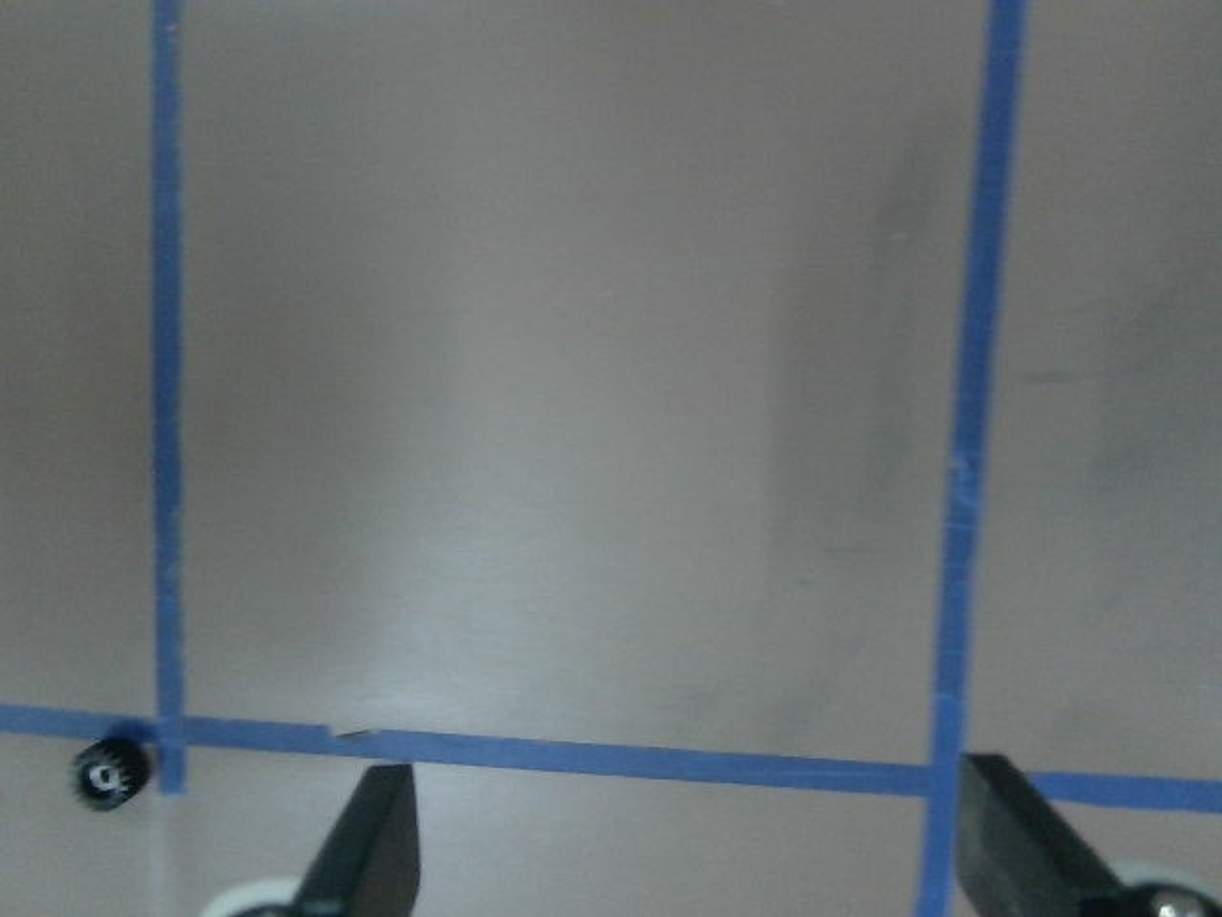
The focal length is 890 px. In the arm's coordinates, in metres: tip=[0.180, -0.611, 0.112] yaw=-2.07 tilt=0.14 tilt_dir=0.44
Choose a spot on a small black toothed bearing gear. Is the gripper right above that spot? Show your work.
Small black toothed bearing gear: at (111, 768)
Where the gripper would land: (696, 636)
Offset right in the picture ≈ -0.191 m
Offset up in the picture ≈ -0.044 m
Picture right, in the arm's axes = (cos(yaw), sin(yaw)) = (cos(-2.07), sin(-2.07)) = (-0.479, -0.878)
Picture up, in the arm's axes = (-sin(yaw), cos(yaw)) = (0.878, -0.479)
Move = offset right × picture right + offset up × picture up = -0.191 × (-0.479, -0.878) + (-0.044) × (0.878, -0.479) = (0.053, 0.189) m
Target = tip + move = (0.180, -0.611) + (0.053, 0.189) = (0.233, -0.422) m
Length of the move = √(0.053² + 0.189²) = 0.196 m
Lined up (within 0.02 m)? 0.196 ≥ 0.02, so no
